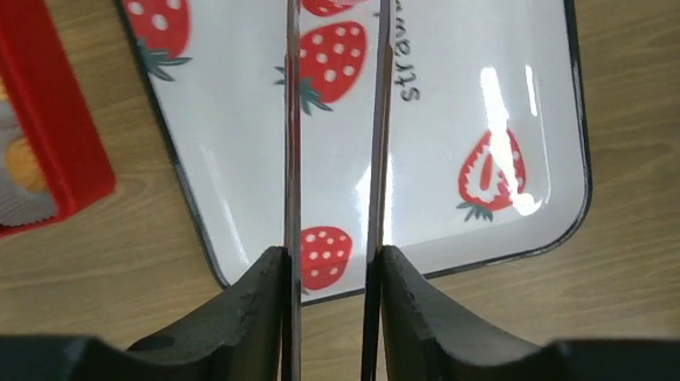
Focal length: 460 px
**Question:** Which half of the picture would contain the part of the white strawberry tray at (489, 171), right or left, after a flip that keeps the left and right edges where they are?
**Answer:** right

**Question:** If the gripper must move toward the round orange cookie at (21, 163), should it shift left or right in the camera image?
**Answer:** left

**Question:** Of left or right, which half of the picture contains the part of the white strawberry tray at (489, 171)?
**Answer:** right

